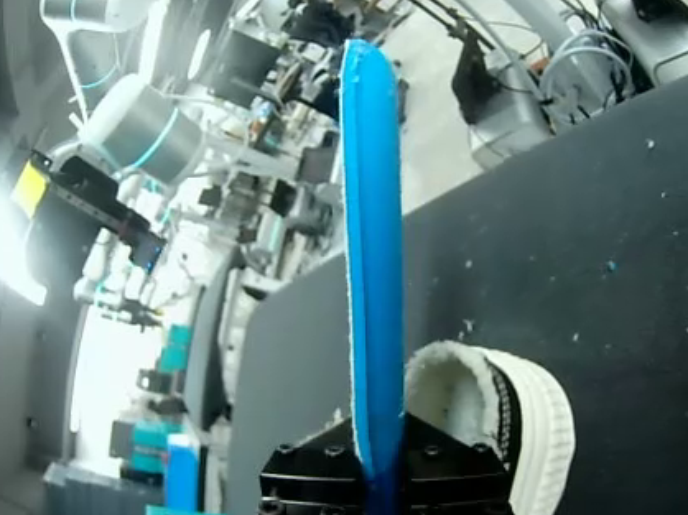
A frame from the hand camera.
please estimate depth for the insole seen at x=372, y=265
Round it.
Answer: 7 cm
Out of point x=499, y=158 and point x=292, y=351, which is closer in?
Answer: point x=292, y=351
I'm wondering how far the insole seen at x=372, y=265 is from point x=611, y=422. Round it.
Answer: 12 cm
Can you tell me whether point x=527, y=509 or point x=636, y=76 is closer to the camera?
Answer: point x=527, y=509
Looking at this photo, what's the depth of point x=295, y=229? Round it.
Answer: 239 cm
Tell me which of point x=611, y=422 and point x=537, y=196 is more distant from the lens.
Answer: point x=537, y=196
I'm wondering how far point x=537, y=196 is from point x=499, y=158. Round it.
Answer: 80 cm
